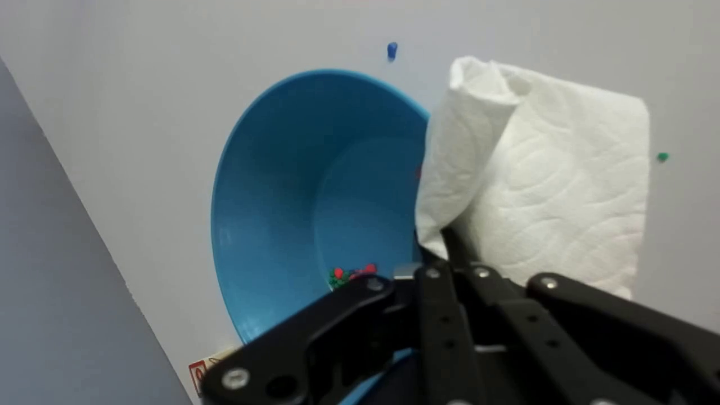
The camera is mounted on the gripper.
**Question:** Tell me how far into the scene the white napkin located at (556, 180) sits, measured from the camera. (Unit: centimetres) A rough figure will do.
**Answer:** Looks like 15 cm.

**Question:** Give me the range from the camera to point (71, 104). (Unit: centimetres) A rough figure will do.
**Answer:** 52 cm.

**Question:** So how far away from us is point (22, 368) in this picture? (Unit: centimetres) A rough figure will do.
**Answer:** Point (22, 368) sits about 36 cm away.

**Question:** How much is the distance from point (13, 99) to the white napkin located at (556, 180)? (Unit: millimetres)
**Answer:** Estimated: 734 mm.

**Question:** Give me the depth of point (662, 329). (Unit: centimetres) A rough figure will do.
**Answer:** I'd estimate 10 cm.

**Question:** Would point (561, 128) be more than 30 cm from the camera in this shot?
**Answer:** nope

